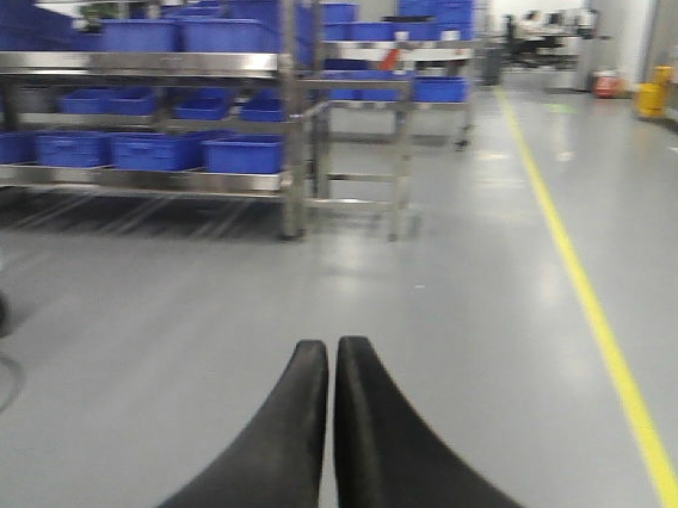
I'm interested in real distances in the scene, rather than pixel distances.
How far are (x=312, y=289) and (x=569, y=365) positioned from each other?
100.2cm

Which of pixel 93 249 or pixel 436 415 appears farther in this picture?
pixel 93 249

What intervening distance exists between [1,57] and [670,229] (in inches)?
135.44

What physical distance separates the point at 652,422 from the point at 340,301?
1.109 m

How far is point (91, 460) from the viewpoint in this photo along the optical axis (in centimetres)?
148.8

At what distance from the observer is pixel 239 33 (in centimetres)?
259.0

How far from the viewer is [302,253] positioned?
2772 millimetres

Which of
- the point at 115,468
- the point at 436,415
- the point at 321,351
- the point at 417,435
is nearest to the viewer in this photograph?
the point at 417,435

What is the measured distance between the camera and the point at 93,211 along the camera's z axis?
3425 mm

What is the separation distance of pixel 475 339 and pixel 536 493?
692mm

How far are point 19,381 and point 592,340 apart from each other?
1.835m

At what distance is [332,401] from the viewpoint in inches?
4.39

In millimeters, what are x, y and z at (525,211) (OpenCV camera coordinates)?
(1062, -242, 3354)

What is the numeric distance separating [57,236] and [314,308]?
158.6 cm

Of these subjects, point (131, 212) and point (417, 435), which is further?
point (131, 212)

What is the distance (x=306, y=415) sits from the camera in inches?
3.41

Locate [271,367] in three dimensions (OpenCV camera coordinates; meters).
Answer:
(-0.210, 0.357, 1.866)

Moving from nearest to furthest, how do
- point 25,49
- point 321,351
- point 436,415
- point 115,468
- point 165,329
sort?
point 321,351 → point 115,468 → point 436,415 → point 165,329 → point 25,49

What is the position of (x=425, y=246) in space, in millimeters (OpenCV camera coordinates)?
(420, -38, 2845)

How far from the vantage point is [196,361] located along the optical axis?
1899 millimetres

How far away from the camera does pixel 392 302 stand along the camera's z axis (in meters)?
2.287

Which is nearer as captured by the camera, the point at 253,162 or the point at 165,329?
the point at 165,329

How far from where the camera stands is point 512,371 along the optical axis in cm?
184.5
